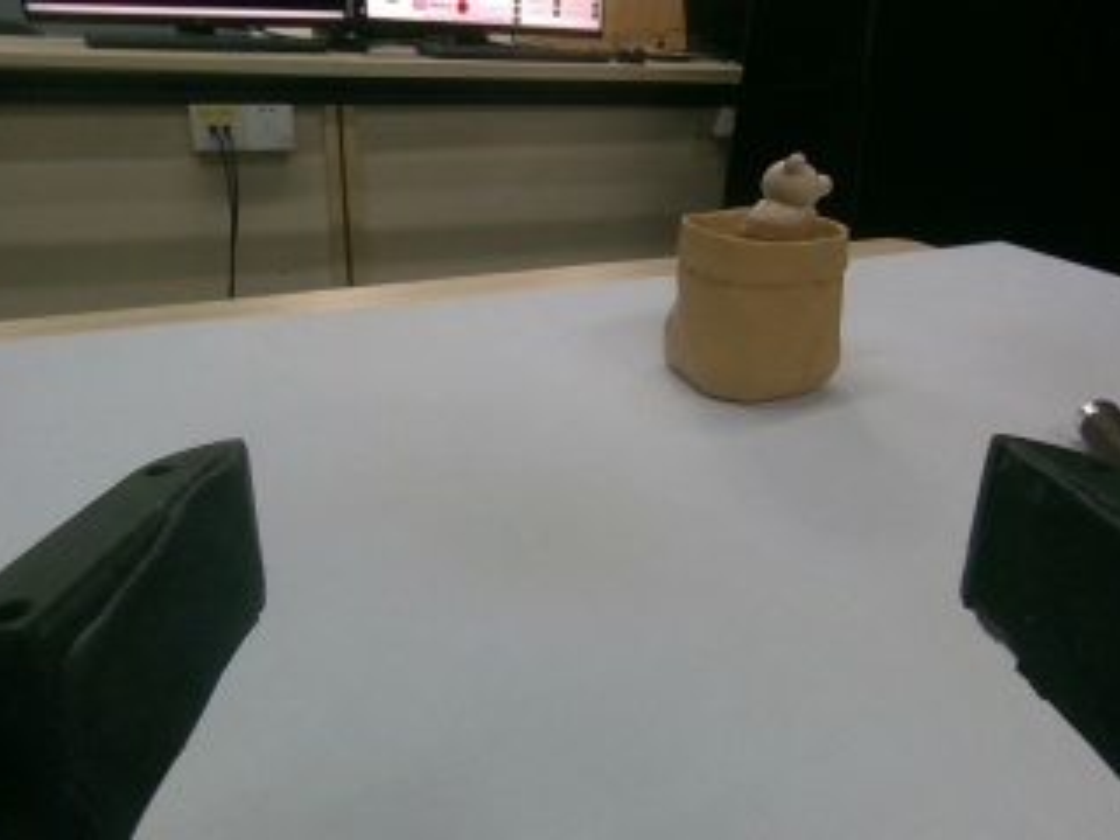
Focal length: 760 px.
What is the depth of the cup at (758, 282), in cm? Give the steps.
Physical span: about 11.2 cm
Edge pixels: (747, 399), (770, 165)
Span in pixels = sqrt((770 - 747)^2 + (399 - 165)^2) = 235 px
Depth = focal length * physical span / span in pixels = 760 * 11.2 / 235 = 36.2 cm
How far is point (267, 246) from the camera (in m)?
1.46
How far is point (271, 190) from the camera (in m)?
1.42
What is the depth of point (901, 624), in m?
0.23
